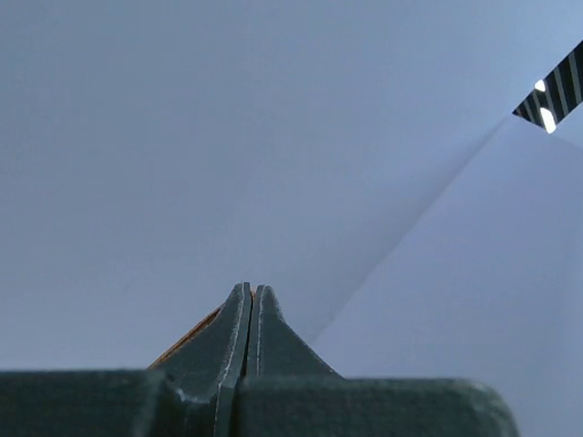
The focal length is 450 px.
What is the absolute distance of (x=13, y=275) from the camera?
51.6 cm

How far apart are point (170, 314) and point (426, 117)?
1.858ft

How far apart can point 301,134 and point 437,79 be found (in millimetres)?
286

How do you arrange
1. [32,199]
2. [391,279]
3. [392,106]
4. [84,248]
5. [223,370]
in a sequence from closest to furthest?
[223,370], [32,199], [84,248], [392,106], [391,279]

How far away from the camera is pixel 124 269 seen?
2.005 feet

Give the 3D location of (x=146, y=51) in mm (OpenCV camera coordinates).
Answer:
(-154, -176, 471)

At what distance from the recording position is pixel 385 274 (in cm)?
101.8

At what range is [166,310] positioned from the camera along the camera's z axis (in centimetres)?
70.5

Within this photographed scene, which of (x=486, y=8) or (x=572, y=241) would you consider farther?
(x=572, y=241)

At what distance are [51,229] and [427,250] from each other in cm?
75.2

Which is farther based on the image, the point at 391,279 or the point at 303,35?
the point at 391,279

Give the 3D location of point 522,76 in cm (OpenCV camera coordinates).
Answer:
(46.7, -28.7, 93.0)

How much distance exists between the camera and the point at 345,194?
805 mm

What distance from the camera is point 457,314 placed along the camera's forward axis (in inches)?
35.96

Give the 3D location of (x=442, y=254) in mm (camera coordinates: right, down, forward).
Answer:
(324, 78, 968)

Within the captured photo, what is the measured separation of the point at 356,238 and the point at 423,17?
413mm

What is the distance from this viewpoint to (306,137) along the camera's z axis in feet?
2.217

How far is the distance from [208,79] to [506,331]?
2.369 feet

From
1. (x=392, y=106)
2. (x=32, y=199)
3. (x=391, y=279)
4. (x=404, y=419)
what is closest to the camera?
(x=404, y=419)

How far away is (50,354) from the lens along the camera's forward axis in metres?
0.619

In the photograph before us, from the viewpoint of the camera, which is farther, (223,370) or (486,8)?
(486,8)

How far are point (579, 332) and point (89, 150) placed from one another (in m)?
0.866

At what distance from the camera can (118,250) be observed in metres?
0.587
